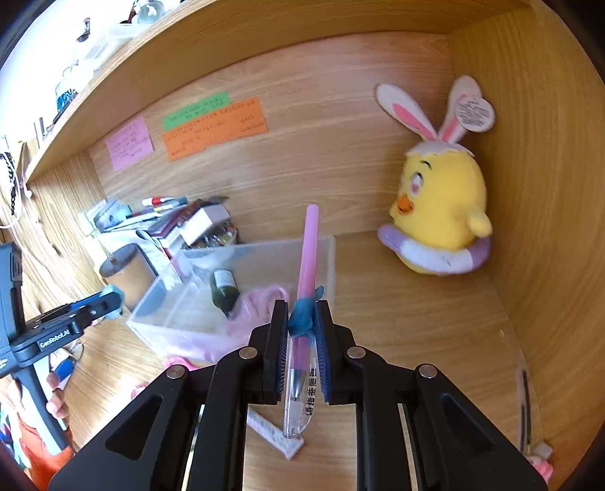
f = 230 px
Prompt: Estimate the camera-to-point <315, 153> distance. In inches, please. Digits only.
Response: 13.9

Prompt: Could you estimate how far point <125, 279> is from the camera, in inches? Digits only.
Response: 12.1

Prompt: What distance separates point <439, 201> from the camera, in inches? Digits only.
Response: 8.7

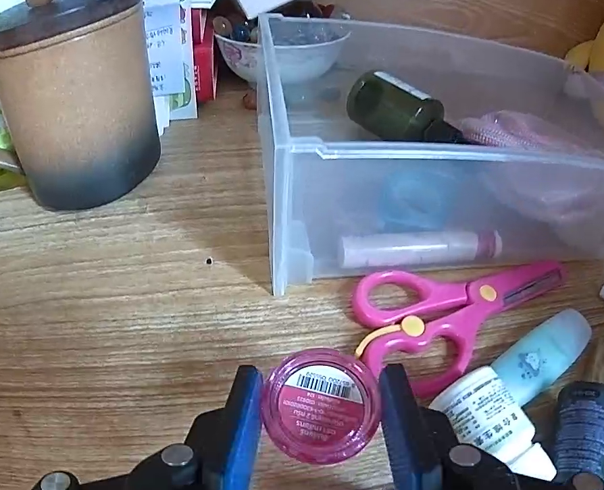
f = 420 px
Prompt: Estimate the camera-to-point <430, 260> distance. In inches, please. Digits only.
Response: 7.4

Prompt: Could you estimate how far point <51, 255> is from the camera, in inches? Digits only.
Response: 7.5

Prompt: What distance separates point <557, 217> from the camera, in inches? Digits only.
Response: 7.0

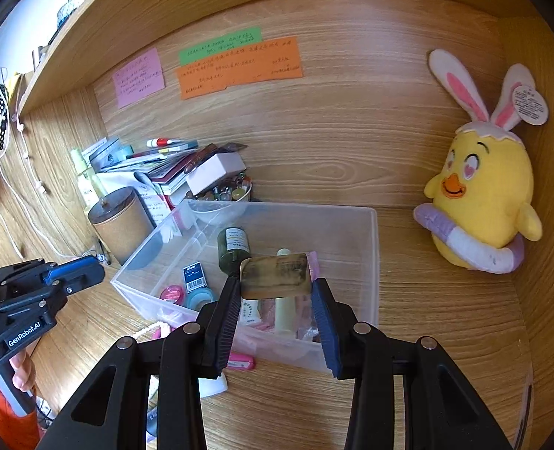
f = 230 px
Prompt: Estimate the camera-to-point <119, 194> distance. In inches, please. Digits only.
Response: 11.4

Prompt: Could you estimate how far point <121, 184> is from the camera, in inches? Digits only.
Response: 12.2

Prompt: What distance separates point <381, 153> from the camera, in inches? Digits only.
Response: 11.9

